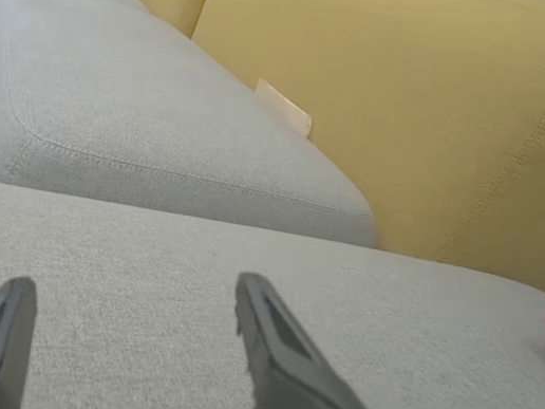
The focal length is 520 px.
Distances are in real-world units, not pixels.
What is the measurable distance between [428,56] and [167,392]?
2.542ft

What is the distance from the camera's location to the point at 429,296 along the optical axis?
47.8 centimetres

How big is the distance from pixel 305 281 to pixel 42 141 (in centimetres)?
32.8

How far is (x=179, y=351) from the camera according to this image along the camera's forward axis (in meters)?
0.25

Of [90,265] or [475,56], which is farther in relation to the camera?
[475,56]

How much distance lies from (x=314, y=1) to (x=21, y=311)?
3.810ft

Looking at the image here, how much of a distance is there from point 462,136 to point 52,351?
70.5 centimetres

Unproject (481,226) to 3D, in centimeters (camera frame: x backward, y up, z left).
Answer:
(-79.0, -3.3, -27.3)

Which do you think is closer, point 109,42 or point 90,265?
point 90,265

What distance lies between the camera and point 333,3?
110.2cm

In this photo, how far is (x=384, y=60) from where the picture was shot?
95.0 centimetres

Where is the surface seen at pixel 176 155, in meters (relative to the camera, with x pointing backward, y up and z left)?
(-0.619, 0.059, 0.113)

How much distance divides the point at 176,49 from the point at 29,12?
0.33 m

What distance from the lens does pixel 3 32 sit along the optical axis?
83.6 cm

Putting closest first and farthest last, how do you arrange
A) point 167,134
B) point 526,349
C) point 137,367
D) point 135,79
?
point 137,367, point 526,349, point 167,134, point 135,79

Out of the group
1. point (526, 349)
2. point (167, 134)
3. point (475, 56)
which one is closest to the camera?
point (526, 349)

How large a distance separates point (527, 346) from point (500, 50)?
468 millimetres

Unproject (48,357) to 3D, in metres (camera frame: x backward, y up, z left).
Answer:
(-0.204, -0.066, 0.095)

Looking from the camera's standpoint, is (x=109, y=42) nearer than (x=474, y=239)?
No

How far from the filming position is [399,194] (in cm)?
85.9

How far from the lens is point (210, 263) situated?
13.82 inches

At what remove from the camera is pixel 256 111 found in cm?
91.0

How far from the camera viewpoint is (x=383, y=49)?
0.96 m
